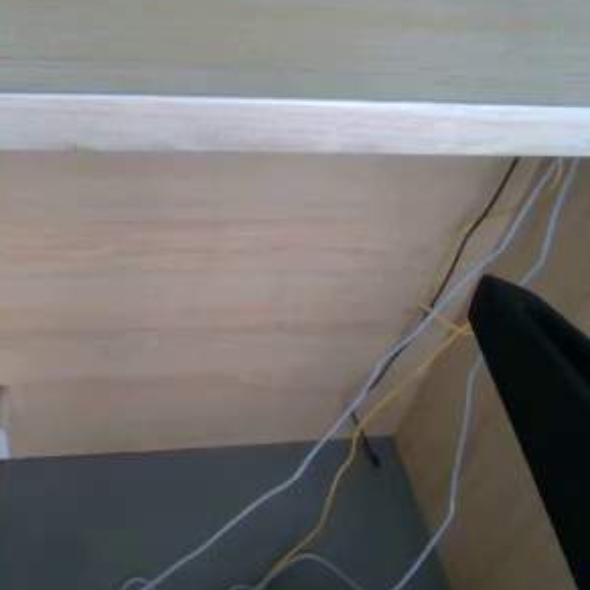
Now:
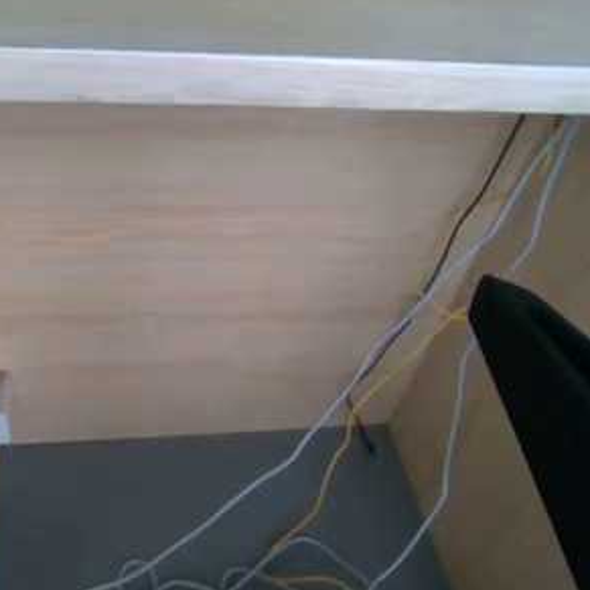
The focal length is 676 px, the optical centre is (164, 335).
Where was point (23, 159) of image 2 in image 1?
[19, 174]
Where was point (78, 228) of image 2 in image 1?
[76, 243]
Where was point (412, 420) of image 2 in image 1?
[418, 433]
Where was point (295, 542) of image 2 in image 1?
[299, 559]
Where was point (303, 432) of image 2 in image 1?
[309, 446]
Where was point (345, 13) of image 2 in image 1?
[360, 49]
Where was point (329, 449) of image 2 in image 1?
[334, 463]
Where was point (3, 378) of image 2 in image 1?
[1, 392]
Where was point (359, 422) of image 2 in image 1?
[364, 435]
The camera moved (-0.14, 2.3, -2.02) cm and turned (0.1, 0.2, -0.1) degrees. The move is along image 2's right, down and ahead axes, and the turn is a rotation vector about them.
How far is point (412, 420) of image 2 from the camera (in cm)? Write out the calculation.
Same point in image 1: (418, 433)
Lens distortion: small
Without the rotation = (418, 433) rotated by (-0.1, -0.2, 0.1) degrees = (415, 435)
Parallax in y = 435 - 420 = 15 px
Pixels from centre = 435 - 335 = 100 px
Depth = (focal length * move down - pixels from centre * move ahead) / parallax = (676 * 2.3 - 100 * (-2.02)) / 15 = (1554.8 - (-202)) / 15 = 1756.8 / 15 = 117.1 cm
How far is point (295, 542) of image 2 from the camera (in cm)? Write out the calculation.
Same point in image 1: (299, 559)
Lens distortion: small
Without the rotation = (299, 559) rotated by (-0.1, -0.2, 0.1) degrees = (296, 560)
Parallax in y = 560 - 542 = 18 px
Pixels from centre = 560 - 335 = 225 px
Depth = (focal length * move down - pixels from centre * move ahead) / parallax = (676 * 2.3 - 225 * (-2.02)) / 18 = (1554.8 - (-454.5)) / 18 = 2009.3 / 18 = 111.6 cm
